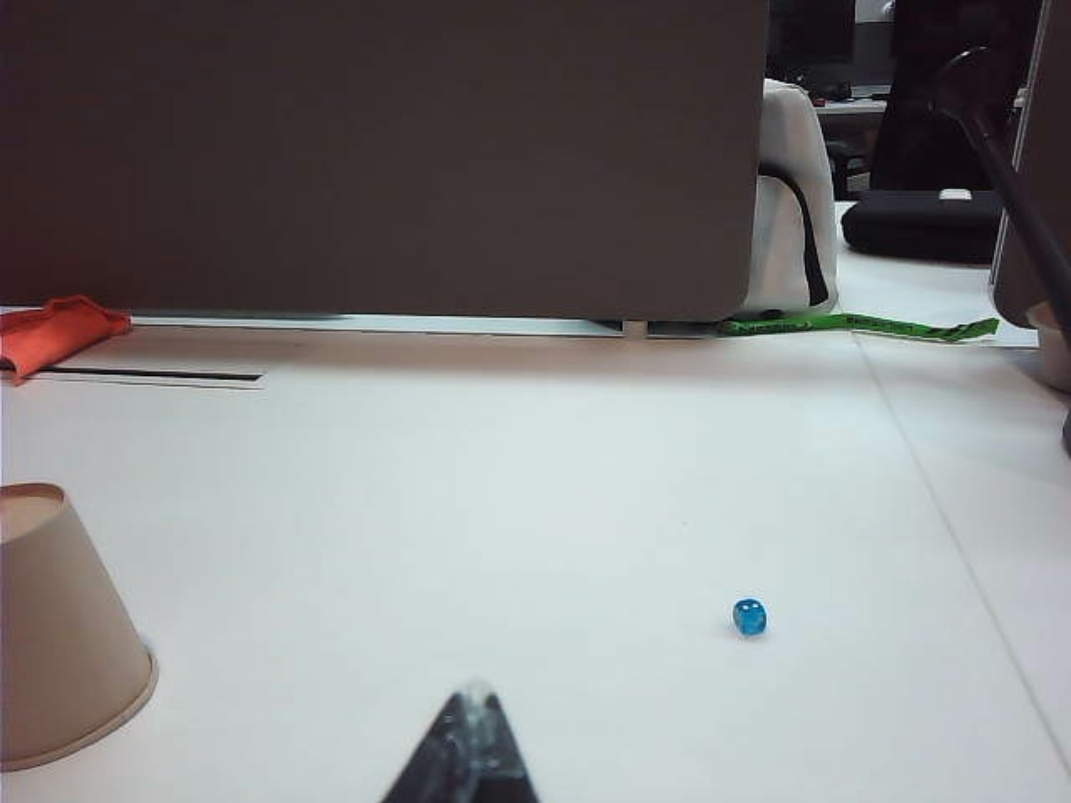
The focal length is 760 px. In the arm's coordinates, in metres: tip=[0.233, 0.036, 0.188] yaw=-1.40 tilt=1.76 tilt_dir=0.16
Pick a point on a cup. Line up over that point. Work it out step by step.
Cup: at (59, 628)
Where the gripper would land: below the picture
Offset right in the picture ≈ -0.186 m
Offset up in the picture ≈ 0.164 m
Picture right, in the arm's axes = (cos(yaw), sin(yaw)) = (cos(-1.40), sin(-1.40)) = (0.170, -0.985)
Picture up, in the arm's axes = (-sin(yaw), cos(yaw)) = (0.985, 0.170)
Move = offset right × picture right + offset up × picture up = -0.186 × (0.170, -0.985) + 0.164 × (0.985, 0.170) = (0.130, 0.211) m
Goal = tip + move = (0.233, 0.036) + (0.130, 0.211) = (0.363, 0.247) m
Length of the move = √(0.130² + 0.211²) = 0.248 m
Lined up before moving (within 0.02 m)? 0.248 ≥ 0.02, so no
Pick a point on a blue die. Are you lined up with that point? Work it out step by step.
Blue die: at (750, 618)
Where the gripper would land: below the picture
Offset right in the picture ≈ 0.092 m
Offset up in the picture ≈ 0.215 m
Picture right, in the arm's axes = (cos(yaw), sin(yaw)) = (cos(-1.40), sin(-1.40)) = (0.170, -0.985)
Picture up, in the arm's axes = (-sin(yaw), cos(yaw)) = (0.985, 0.170)
Move = offset right × picture right + offset up × picture up = 0.092 × (0.170, -0.985) + 0.215 × (0.985, 0.170) = (0.227, -0.054) m
Goal = tip + move = (0.233, 0.036) + (0.227, -0.054) = (0.460, -0.018) m
Length of the move = √(0.227² + (-0.054)²) = 0.233 m
Lined up (within 0.02 m)? 0.233 ≥ 0.02, so no
